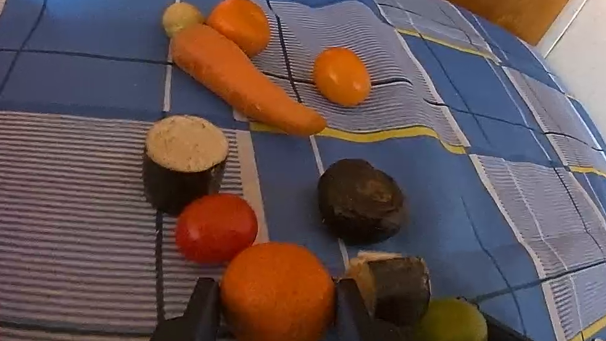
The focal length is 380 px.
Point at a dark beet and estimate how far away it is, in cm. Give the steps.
Location: (361, 200)
Opposite edges: (359, 158), (363, 245)
Apparent size = sqrt((363 - 359)**2 + (245 - 158)**2) = 87 px
Actual size ~ 4.0 cm
Depth = focal length * actual size / apparent size = 380 * 4.0 / 87 = 17.5 cm
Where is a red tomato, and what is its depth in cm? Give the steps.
Location: (216, 228)
Opposite edges: (181, 254), (248, 203)
Apparent size = sqrt((248 - 181)**2 + (254 - 203)**2) = 84 px
Actual size ~ 3.1 cm
Depth = focal length * actual size / apparent size = 380 * 3.1 / 84 = 14.0 cm
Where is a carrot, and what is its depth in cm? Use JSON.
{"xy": [241, 79], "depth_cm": 19.1}
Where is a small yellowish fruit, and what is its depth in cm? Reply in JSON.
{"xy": [179, 18], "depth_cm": 21.1}
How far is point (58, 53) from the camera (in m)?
0.187
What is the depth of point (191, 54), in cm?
19.3
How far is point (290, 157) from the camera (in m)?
0.192
